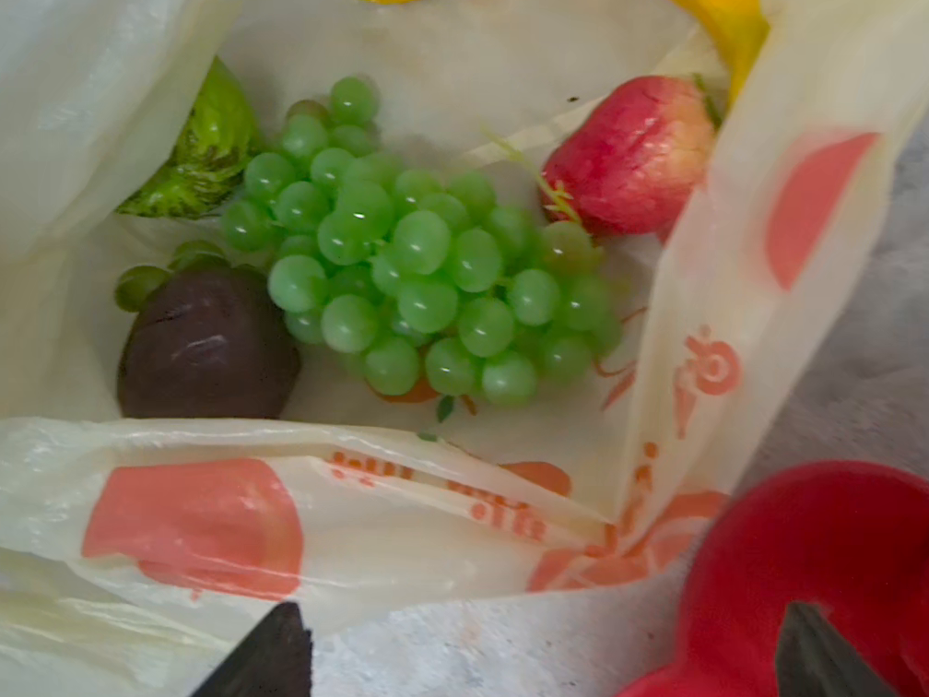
> In the wrist camera, up or down from the end effector centerline, how far is the red fruit at <627, 171>?
Options: 2 cm up | 2 cm down
2 cm up
> Along the approach axis, how far is the red fruit at <627, 171> ahead of the jaws?
Options: 21 cm | 15 cm
15 cm
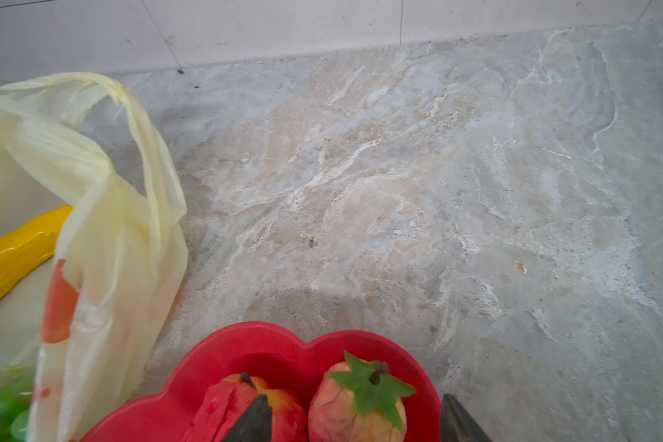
> In the wrist camera, up or down from the end effector centerline, how far is the plastic bag at <121, 247>? A rough figure will do.
1 cm up
> Along the approach axis, how far is the plastic bag at <121, 247> ahead of the jaws?
Options: 33 cm | 6 cm | 18 cm | 10 cm
10 cm
